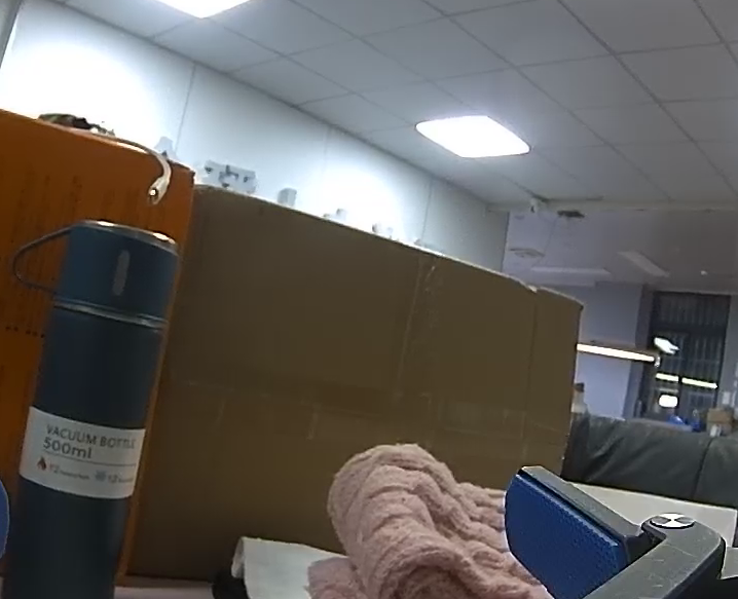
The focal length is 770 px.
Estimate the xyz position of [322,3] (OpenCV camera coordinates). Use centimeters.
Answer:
(-19.9, -143.0, 352.6)

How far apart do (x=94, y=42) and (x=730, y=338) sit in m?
5.667

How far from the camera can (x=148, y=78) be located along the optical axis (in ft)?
13.771

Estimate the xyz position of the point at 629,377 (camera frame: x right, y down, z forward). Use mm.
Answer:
(2288, 676, 6432)

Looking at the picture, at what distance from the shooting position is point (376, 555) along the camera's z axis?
296 millimetres

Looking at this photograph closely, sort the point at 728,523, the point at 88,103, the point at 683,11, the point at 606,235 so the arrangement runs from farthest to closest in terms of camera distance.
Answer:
1. the point at 606,235
2. the point at 88,103
3. the point at 683,11
4. the point at 728,523

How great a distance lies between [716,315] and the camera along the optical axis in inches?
253.89

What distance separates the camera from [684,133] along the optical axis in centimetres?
415.9

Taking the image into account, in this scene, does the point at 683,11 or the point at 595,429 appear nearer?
the point at 595,429

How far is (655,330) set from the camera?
21.332 feet

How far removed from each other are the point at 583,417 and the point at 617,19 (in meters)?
1.960

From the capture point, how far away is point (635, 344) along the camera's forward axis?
642.2 cm

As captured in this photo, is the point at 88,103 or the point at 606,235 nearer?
the point at 88,103

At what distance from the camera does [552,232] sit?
6249 millimetres

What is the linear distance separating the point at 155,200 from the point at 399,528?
0.227 metres

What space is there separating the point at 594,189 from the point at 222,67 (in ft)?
9.347

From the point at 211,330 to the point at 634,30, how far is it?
3232 millimetres

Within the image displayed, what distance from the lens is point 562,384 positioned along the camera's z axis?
0.701 m

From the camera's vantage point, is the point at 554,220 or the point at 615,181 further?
the point at 554,220

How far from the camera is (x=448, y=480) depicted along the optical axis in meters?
0.376

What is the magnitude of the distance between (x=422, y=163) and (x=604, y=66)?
7.187 feet

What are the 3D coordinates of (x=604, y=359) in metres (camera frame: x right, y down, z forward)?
(2.048, 0.511, 6.423)

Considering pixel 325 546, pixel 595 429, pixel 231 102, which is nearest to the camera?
pixel 325 546
